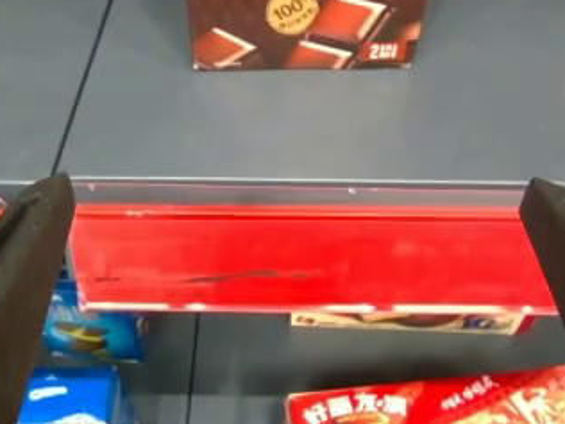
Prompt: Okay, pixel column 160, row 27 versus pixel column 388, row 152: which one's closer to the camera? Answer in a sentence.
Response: Pixel column 388, row 152 is nearer.

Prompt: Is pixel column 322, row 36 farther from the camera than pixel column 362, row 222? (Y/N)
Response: Y

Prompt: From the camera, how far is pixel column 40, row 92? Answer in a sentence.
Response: It's 8.9 inches away.

